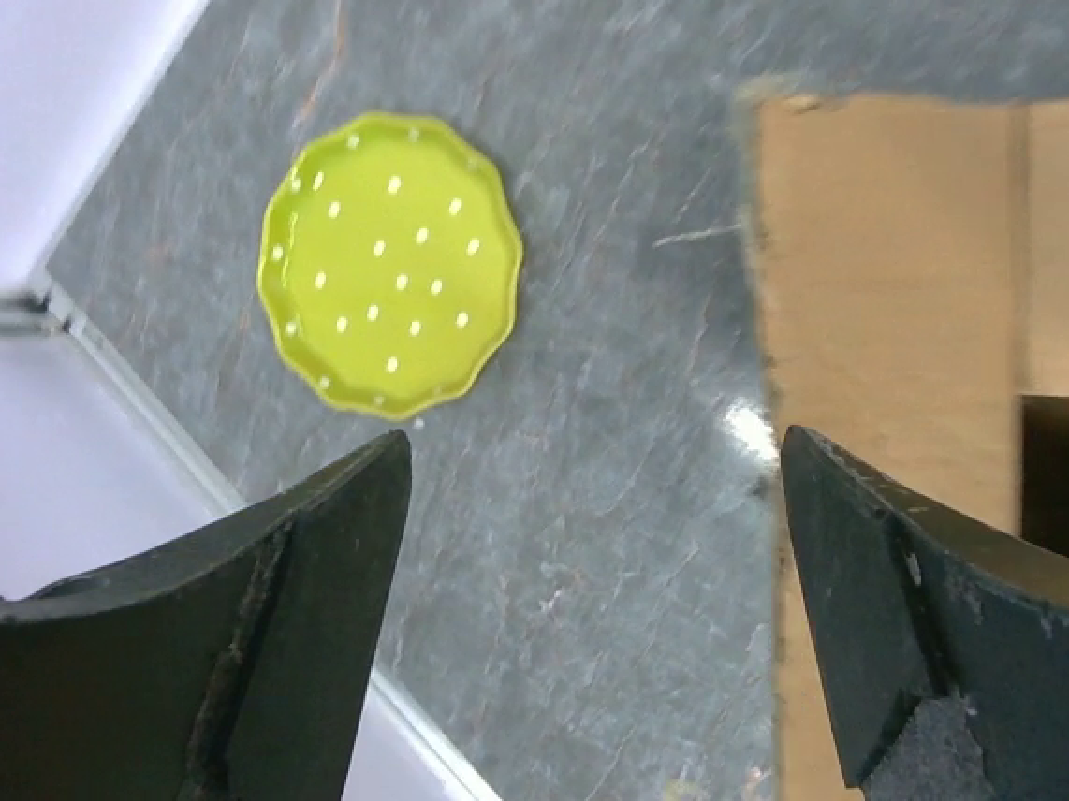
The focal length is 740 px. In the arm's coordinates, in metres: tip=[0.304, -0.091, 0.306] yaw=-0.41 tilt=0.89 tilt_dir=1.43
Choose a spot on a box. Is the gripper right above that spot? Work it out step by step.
Box: at (963, 259)
Going straight down, the gripper lands at: (758, 369)
Offset right in the picture ≈ 0.082 m
Offset up in the picture ≈ 0.044 m
Picture right, in the arm's axes = (cos(yaw), sin(yaw)) = (cos(-0.41), sin(-0.41)) = (0.917, -0.399)
Picture up, in the arm's axes = (-sin(yaw), cos(yaw)) = (0.399, 0.917)
Move = offset right * picture right + offset up * picture up = 0.082 * (0.917, -0.399) + 0.044 * (0.399, 0.917) = (0.093, 0.008) m
Goal = tip + move = (0.304, -0.091) + (0.093, 0.008) = (0.397, -0.083) m
Distance to move = sqrt(0.093^2 + 0.008^2) = 0.093 m
Lined up (within 0.02 m)? 0.093 >= 0.02, so no
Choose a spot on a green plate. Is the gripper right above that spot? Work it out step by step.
Green plate: at (390, 257)
Going straight down, the gripper lands at: (758, 369)
Offset right in the picture ≈ -0.240 m
Offset up in the picture ≈ 0.073 m
Picture right, in the arm's axes = (cos(yaw), sin(yaw)) = (cos(-0.41), sin(-0.41)) = (0.917, -0.399)
Picture up, in the arm's axes = (-sin(yaw), cos(yaw)) = (0.399, 0.917)
Move = offset right * picture right + offset up * picture up = -0.240 * (0.917, -0.399) + 0.073 * (0.399, 0.917) = (-0.191, 0.163) m
Goal = tip + move = (0.304, -0.091) + (-0.191, 0.163) = (0.113, 0.072) m
Distance to move = sqrt((-0.191)^2 + 0.163^2) = 0.251 m
Lined up (within 0.02 m)? 0.251 >= 0.02, so no
